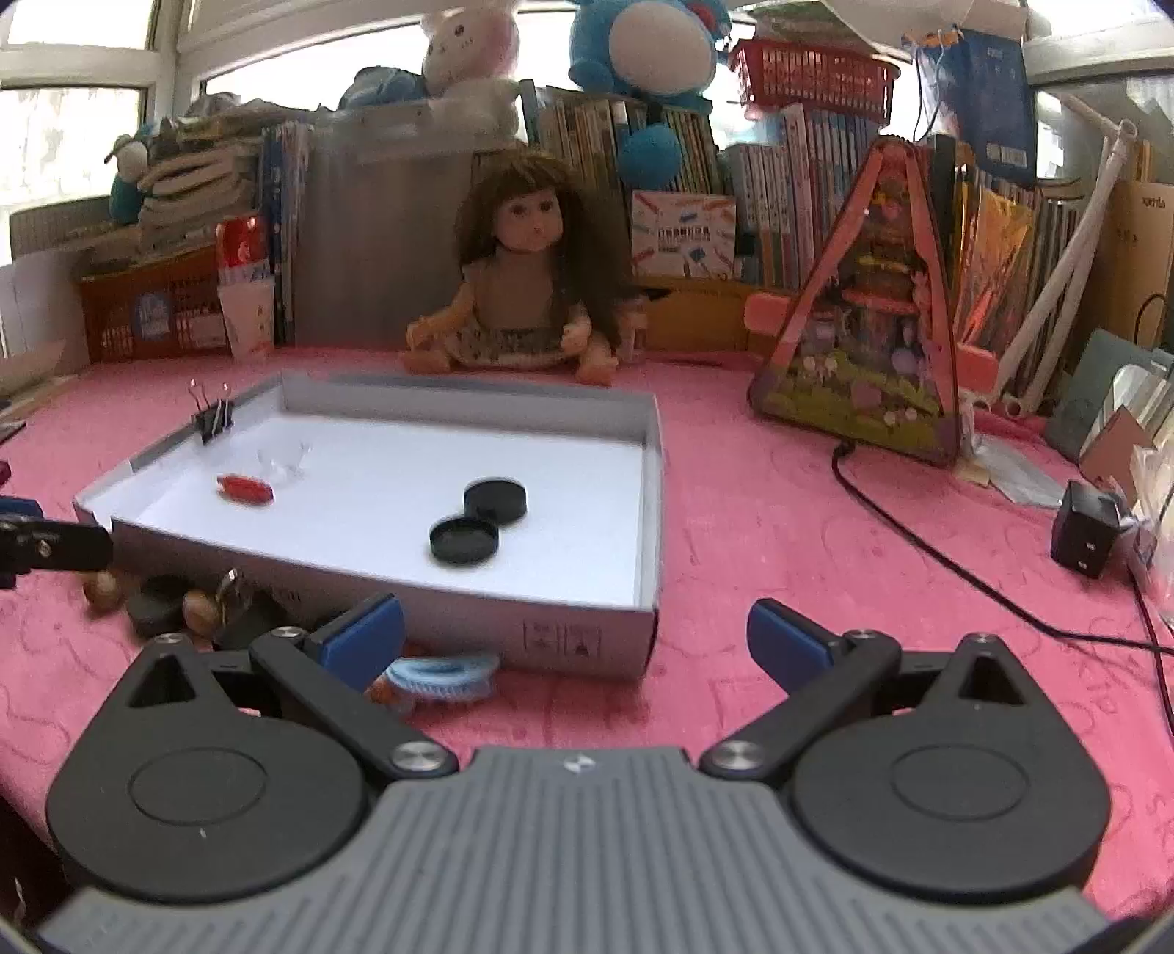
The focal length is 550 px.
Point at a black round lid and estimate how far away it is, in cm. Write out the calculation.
Pixel: (495, 498)
Edge pixels: (464, 502), (526, 502)
Apparent size = 526 - 464 = 62 px
Actual size ≈ 3.2 cm
Distance from the camera = focal length · actual size / apparent size = 550 · 3.2 / 62 = 28.4 cm
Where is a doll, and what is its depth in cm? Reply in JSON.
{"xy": [540, 296], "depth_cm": 52.0}
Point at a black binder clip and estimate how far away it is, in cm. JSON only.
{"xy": [213, 415], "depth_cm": 31.8}
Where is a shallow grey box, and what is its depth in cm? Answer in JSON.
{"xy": [519, 614], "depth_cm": 17.7}
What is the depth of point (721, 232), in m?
0.557
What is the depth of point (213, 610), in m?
0.182
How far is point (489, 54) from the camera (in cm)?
55.7
